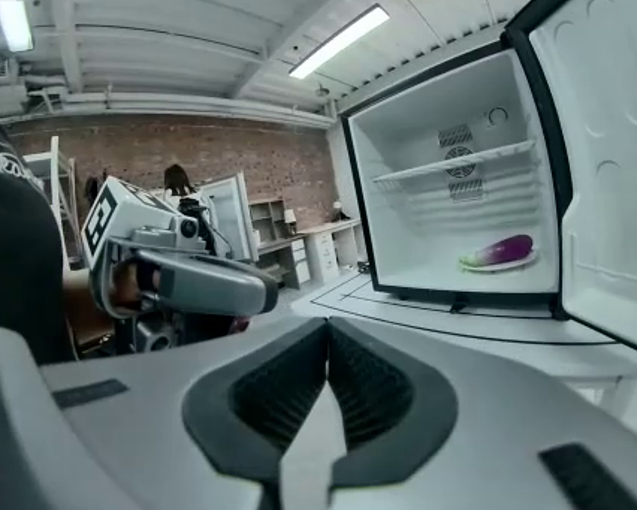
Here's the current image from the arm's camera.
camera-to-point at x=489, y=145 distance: 0.44 metres.
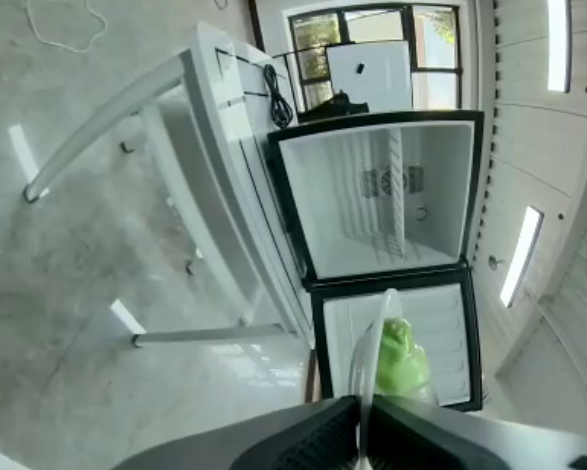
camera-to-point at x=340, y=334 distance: 0.55 metres.
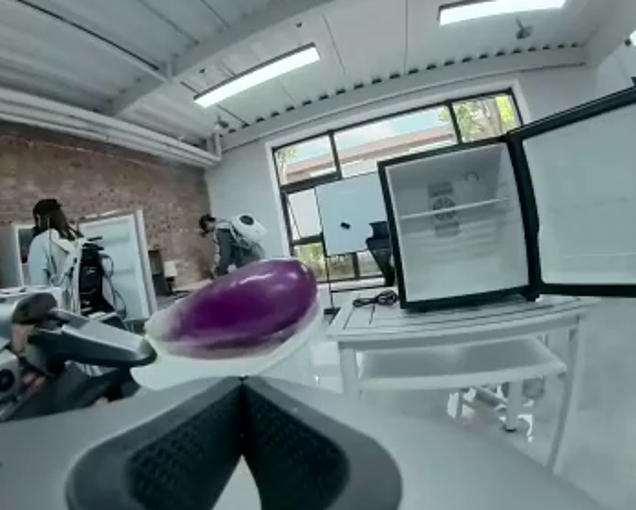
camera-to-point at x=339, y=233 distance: 3.45 metres.
